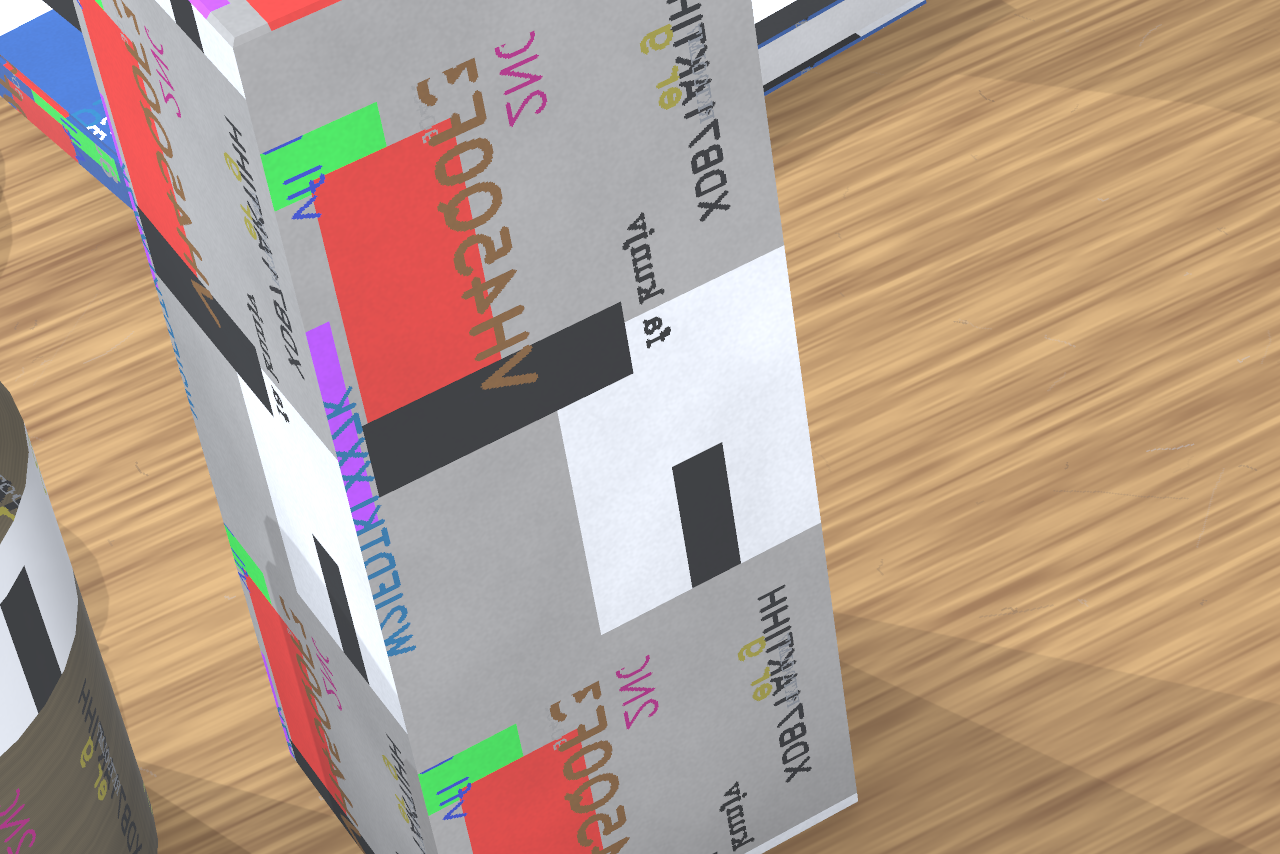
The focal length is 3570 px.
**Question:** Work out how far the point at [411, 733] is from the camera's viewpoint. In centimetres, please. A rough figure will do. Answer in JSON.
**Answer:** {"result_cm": 53}

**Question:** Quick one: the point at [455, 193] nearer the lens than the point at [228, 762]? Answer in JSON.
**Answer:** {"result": true}

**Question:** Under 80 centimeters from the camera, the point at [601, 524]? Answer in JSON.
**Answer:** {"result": true}

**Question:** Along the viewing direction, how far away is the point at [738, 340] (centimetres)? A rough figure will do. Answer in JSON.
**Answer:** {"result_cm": 52}

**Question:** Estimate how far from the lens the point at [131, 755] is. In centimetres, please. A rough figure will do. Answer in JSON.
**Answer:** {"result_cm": 59}

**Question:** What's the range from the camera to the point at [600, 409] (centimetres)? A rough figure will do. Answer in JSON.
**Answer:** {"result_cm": 51}

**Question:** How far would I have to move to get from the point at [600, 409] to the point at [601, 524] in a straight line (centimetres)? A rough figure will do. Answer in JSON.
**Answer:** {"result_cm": 2}

